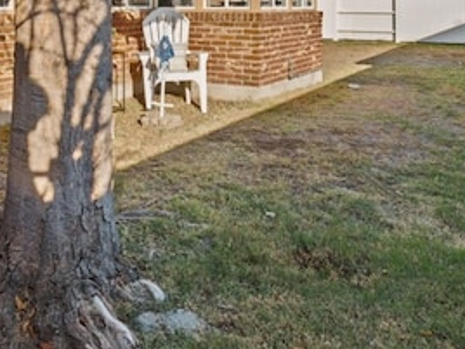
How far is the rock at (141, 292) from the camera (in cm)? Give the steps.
Endpoints: (122, 289), (165, 293)
Real span: about 20.1 cm
Apparent span = sqrt((165 - 122)^2 + (293 - 289)^2) = 43 px
Focal length: about 640 px
Distance = focal length * real span / apparent span = 640 * 20.1 / 43 = 299.2 cm
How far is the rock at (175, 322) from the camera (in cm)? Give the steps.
Endpoints: (134, 319), (206, 324)
Real span: about 30.9 cm
Apparent span = sqrt((206 - 134)^2 + (324 - 319)^2) = 72 px
Distance = focal length * real span / apparent span = 640 * 30.9 / 72 = 274.7 cm
